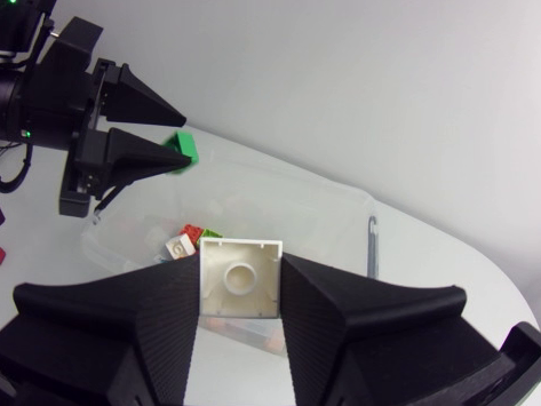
1. Find the depth of the white brick near 239,283. (in inches) Number only.
4
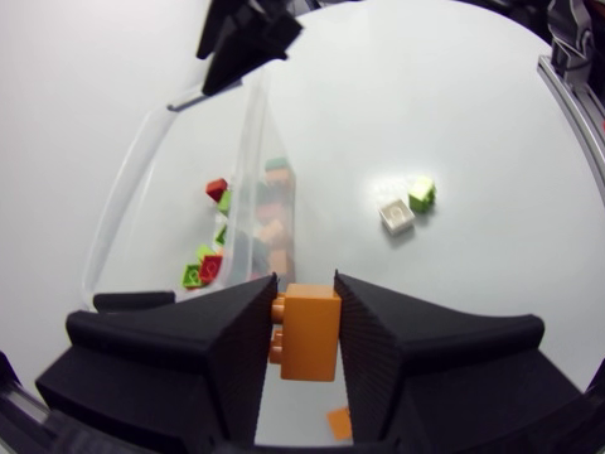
2. Find the depth of the spot at pixel 247,143. (in inches) Number only.
9
